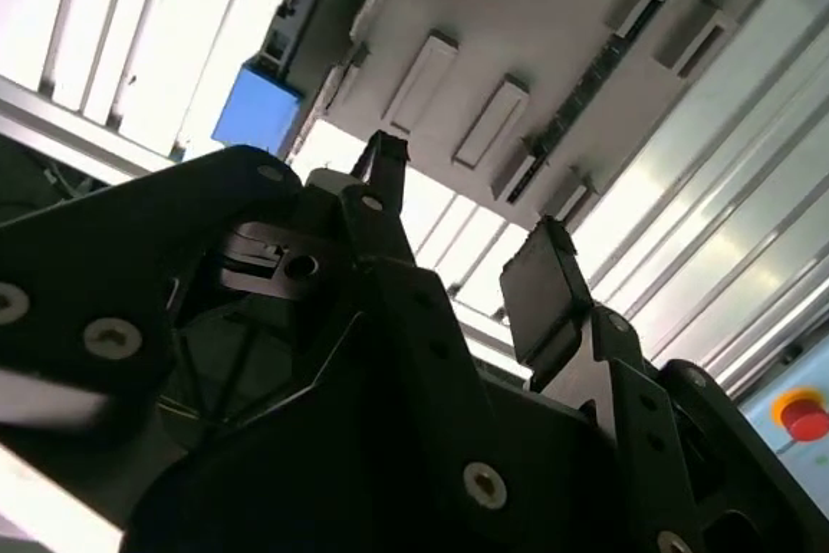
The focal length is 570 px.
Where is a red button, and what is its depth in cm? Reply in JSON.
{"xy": [808, 423], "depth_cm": 38.8}
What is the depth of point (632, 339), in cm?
11.8
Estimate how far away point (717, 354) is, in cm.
42.4
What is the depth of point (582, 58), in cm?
31.2
